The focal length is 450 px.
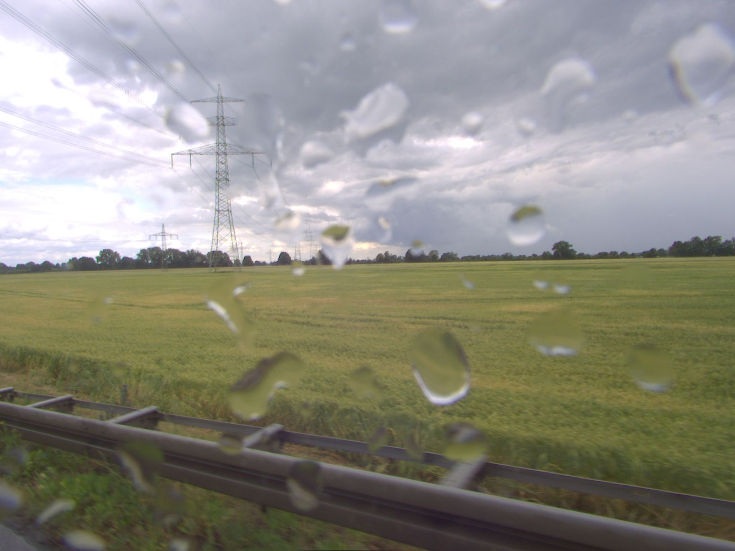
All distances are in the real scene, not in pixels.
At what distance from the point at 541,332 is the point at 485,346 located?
3.89m

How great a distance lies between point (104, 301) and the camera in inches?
1359

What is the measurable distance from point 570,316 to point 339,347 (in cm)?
1284

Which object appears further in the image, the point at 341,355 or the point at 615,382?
the point at 341,355

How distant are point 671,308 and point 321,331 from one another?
63.0 ft

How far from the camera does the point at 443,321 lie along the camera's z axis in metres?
19.7

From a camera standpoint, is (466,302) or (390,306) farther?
(466,302)

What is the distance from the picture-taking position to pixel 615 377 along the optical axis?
989 centimetres

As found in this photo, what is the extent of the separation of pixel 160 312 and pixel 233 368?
17336 millimetres

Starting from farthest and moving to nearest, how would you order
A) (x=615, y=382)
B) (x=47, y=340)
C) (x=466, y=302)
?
(x=466, y=302) > (x=47, y=340) > (x=615, y=382)

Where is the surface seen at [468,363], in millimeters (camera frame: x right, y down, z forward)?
(2463, 2084, 11131)

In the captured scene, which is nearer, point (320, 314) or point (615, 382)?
point (615, 382)

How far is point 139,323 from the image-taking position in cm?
1921

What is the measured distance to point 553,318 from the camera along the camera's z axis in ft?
67.0

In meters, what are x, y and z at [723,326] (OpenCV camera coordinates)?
(13.39, 1.85, 17.72)

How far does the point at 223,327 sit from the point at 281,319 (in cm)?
354

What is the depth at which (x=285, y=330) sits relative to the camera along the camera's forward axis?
17.0 m

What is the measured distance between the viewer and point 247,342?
14427mm

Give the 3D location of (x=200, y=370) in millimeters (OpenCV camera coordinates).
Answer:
(-3782, 2056, 9958)

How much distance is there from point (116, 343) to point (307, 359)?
661 cm

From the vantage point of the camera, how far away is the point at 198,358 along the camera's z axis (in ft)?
37.8

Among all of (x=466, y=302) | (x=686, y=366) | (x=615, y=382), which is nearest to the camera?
(x=615, y=382)

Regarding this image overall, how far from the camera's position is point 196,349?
13.0m
